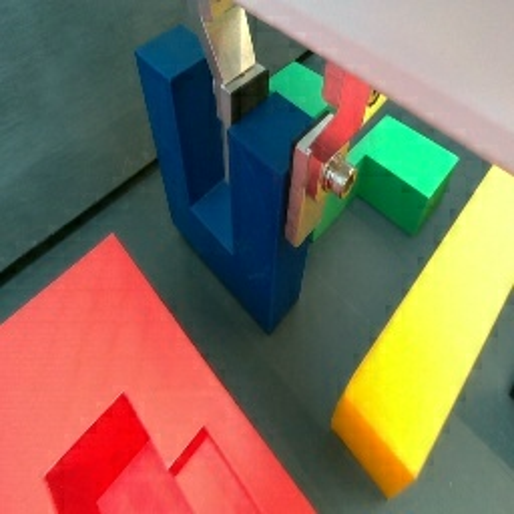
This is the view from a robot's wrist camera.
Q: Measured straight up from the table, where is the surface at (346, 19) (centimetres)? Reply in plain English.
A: Its height is 14.8 centimeters.
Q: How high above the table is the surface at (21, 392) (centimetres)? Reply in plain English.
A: It's 5.4 centimeters up.
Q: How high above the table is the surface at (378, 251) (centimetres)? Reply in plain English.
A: Its height is 0.0 centimeters.
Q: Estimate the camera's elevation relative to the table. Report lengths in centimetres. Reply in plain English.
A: The camera is at 17.6 centimeters.
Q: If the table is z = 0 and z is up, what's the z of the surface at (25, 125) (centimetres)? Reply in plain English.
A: Its height is 5.3 centimeters.
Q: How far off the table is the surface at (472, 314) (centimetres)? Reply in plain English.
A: Its height is 3.7 centimeters.
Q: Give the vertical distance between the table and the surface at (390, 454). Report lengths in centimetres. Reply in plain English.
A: Its height is 3.4 centimeters.
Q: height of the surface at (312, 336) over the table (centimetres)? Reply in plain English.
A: Its height is 0.0 centimeters.
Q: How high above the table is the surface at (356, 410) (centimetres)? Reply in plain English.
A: Its height is 3.6 centimeters.
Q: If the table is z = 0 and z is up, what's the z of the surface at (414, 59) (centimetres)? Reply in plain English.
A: It's 14.6 centimeters up.
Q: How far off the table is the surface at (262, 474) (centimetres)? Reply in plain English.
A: It's 5.4 centimeters up.
